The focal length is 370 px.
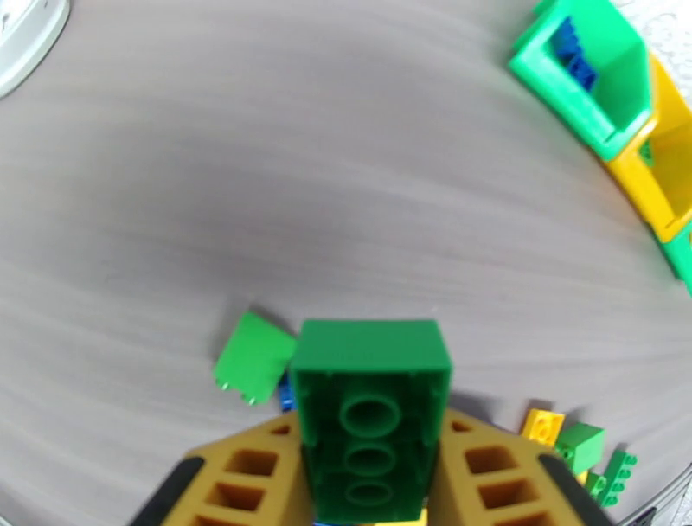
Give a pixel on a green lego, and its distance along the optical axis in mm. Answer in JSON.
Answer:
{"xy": [373, 373], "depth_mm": 64}

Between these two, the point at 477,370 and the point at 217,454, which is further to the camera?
the point at 477,370

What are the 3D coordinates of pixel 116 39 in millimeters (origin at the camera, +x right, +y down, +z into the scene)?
(-179, -154, 174)

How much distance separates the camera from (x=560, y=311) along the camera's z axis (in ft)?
0.80

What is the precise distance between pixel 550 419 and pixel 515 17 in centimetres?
36.6

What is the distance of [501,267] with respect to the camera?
23.0 cm

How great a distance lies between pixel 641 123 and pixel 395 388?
30.3cm

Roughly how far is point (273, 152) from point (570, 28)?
332 mm

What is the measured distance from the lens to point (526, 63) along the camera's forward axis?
0.22m

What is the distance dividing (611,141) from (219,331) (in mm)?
320

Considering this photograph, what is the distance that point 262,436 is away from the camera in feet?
0.24

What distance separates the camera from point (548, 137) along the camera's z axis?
26.1 cm

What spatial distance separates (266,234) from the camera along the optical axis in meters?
0.19

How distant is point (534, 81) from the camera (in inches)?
9.19

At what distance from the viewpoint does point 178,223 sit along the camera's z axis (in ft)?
0.59

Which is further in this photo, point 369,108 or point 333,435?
point 369,108

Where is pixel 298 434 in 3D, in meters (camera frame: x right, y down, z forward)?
(-0.014, 0.042, 0.074)

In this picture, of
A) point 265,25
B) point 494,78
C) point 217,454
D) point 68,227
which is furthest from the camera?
point 494,78
